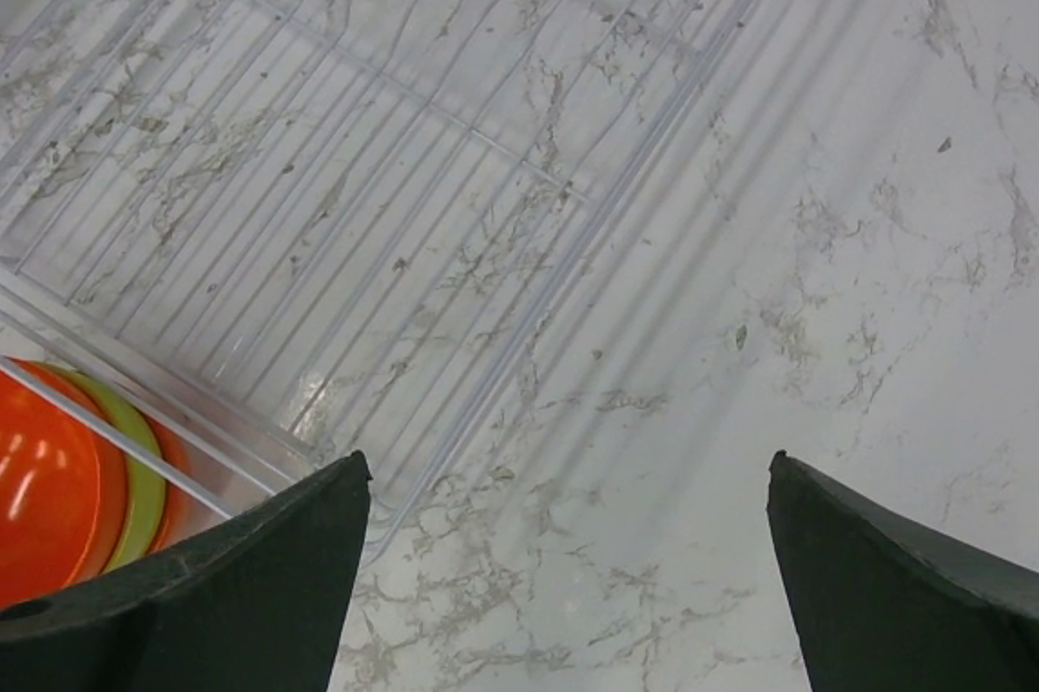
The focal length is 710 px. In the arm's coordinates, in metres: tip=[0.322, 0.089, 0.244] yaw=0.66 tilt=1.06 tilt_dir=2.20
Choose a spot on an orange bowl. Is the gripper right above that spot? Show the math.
Orange bowl: pixel (60, 475)
Spot straight below the gripper: (545, 503)
Error right in the image ~ -0.201 m
Error up in the image ~ 0.010 m
Image right, in the arm's axes = (cos(yaw), sin(yaw)) = (cos(0.66), sin(0.66)) = (0.790, 0.613)
Image up, in the arm's axes = (-sin(yaw), cos(yaw)) = (-0.613, 0.790)
Move = error right * image right + error up * image up = -0.201 * (0.790, 0.613) + 0.010 * (-0.613, 0.790) = (-0.165, -0.115) m
New position = tip + move = (0.322, 0.089) + (-0.165, -0.115) = (0.157, -0.026) m
Distance to move = sqrt((-0.165)**2 + (-0.115)**2) = 0.201 m
Lined up (within 0.02 m)? 0.201 >= 0.02, so no
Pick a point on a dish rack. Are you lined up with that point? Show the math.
Dish rack: pixel (310, 173)
Spot straight below the gripper: (545, 503)
Error right in the image ~ -0.133 m
Error up in the image ~ 0.183 m
Image right, in the arm's axes = (cos(yaw), sin(yaw)) = (cos(0.66), sin(0.66)) = (0.790, 0.613)
Image up, in the arm's axes = (-sin(yaw), cos(yaw)) = (-0.613, 0.790)
Move = error right * image right + error up * image up = -0.133 * (0.790, 0.613) + 0.183 * (-0.613, 0.790) = (-0.217, 0.063) m
New position = tip + move = (0.322, 0.089) + (-0.217, 0.063) = (0.105, 0.152) m
Distance to move = sqrt((-0.217)**2 + 0.063**2) = 0.226 m
Lined up (within 0.02 m)? 0.226 >= 0.02, so no
